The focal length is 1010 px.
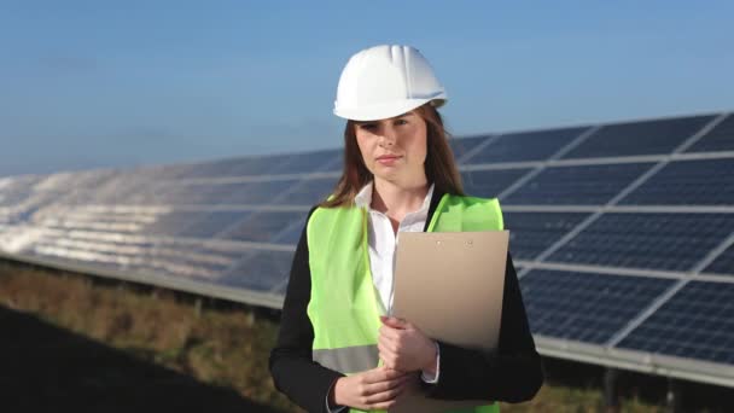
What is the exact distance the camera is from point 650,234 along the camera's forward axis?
9586 millimetres

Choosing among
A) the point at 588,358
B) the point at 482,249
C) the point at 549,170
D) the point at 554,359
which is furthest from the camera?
the point at 549,170

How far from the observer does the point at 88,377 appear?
33.8 feet

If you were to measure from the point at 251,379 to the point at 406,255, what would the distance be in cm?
810

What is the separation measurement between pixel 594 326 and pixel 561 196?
10.3ft

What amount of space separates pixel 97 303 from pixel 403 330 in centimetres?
1364

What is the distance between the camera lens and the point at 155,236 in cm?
1722

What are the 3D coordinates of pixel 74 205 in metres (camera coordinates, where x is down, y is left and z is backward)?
(-0.01, 6.85, -23.61)

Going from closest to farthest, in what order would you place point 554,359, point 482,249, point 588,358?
point 482,249 < point 588,358 < point 554,359

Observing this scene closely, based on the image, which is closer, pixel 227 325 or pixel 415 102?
pixel 415 102

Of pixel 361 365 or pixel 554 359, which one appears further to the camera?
pixel 554 359

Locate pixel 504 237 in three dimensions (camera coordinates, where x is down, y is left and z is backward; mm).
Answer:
(76, -338, -2488)

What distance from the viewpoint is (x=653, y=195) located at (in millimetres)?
10367

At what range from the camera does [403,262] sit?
8.04ft

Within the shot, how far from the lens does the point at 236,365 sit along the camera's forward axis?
10.8 meters

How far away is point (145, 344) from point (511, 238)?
471 centimetres

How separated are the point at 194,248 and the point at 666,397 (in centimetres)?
870

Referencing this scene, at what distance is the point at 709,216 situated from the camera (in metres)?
9.47

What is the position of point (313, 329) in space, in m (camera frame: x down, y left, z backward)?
(0.35, 0.15, -2.90)

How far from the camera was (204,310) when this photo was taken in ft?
46.2

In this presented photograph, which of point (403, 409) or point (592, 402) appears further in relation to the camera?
point (592, 402)

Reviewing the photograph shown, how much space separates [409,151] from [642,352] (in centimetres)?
543

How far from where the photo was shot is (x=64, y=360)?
36.6 ft
